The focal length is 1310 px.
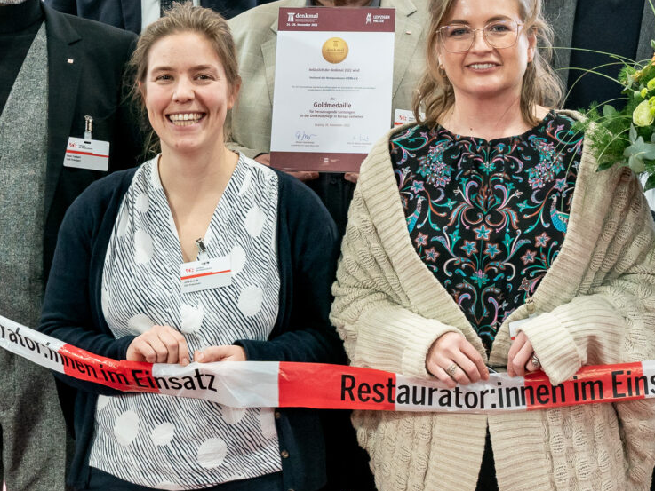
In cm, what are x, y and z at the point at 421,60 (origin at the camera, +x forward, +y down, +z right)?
(316, -45, 23)

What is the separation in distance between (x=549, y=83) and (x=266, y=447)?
937 millimetres

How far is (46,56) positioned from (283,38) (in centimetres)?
55

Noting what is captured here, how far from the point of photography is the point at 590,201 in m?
2.48

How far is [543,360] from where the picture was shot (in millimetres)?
2395

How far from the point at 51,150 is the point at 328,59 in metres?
0.68

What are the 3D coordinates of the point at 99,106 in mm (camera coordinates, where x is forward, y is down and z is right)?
(3036, -324, -526)

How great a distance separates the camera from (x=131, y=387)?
2.65 metres

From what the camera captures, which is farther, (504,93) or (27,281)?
(27,281)

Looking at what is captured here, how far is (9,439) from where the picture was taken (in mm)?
3026

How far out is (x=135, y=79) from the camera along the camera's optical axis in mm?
2833

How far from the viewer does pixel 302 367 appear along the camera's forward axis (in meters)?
2.62

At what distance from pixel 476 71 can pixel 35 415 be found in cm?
130

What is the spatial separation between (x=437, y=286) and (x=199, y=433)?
554 mm

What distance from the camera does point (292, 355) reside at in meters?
2.63

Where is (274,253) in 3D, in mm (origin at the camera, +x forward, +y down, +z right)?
(2674, 15, -107)

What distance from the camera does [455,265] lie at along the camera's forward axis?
2.53 meters

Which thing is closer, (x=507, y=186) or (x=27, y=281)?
(x=507, y=186)

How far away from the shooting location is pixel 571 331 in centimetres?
243

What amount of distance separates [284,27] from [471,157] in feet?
2.63
